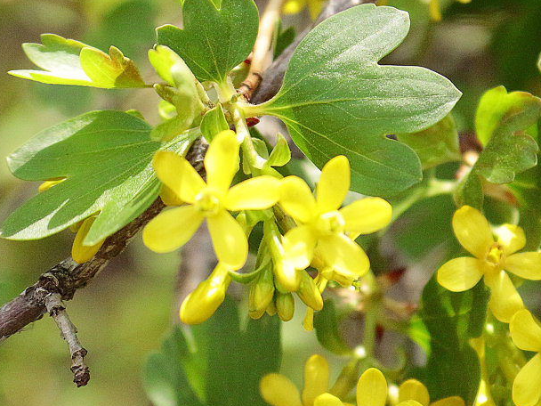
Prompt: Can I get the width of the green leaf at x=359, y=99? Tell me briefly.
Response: The physical width of the green leaf at x=359, y=99 comes out to 2.4 centimeters.

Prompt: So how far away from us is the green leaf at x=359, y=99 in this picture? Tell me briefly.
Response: The green leaf at x=359, y=99 sits 13.1 centimeters from the camera.

